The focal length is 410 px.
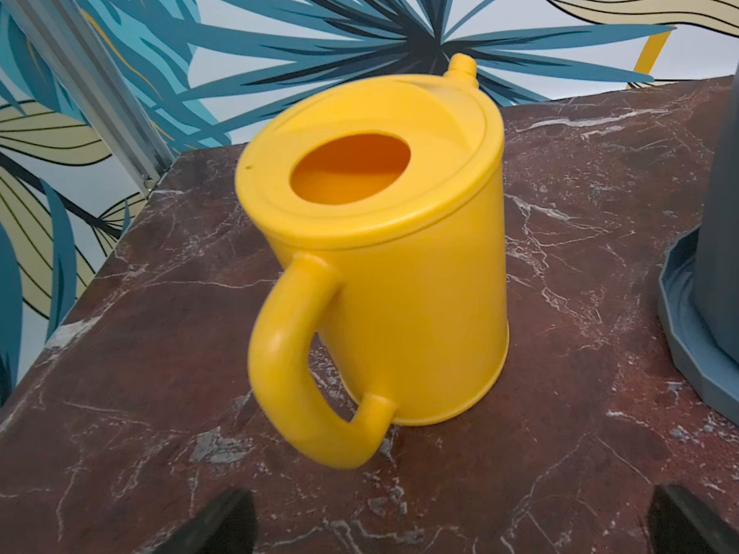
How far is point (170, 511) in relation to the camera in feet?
0.694

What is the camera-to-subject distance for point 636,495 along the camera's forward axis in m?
0.154

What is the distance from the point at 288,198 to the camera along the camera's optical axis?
0.137 meters

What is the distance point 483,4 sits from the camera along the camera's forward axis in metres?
0.352

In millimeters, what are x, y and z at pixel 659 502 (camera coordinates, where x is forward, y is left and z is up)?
(83, -65, -47)

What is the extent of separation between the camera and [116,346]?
0.293m

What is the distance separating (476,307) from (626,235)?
150 millimetres

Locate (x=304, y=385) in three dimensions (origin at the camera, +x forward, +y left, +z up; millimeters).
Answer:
(129, 18, -30)

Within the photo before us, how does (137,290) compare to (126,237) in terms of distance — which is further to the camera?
(126,237)

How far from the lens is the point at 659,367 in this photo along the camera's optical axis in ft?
0.598

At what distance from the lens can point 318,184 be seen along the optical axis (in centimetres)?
15.6

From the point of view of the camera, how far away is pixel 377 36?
0.383 metres

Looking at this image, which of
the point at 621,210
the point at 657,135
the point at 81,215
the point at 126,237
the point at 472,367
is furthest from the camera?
the point at 81,215

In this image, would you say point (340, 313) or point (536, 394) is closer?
point (340, 313)

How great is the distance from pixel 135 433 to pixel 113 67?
340 millimetres

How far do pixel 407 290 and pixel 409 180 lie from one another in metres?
0.034

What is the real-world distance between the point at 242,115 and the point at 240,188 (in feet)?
1.126

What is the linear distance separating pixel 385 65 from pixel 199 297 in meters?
0.258

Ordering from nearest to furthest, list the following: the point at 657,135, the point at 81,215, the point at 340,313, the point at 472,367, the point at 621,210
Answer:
the point at 340,313
the point at 472,367
the point at 621,210
the point at 657,135
the point at 81,215

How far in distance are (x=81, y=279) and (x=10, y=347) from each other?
7.6cm

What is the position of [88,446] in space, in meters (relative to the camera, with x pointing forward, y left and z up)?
(0.249, 0.140, -0.081)

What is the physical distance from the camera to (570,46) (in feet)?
1.190

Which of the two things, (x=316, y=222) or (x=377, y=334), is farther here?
(x=377, y=334)
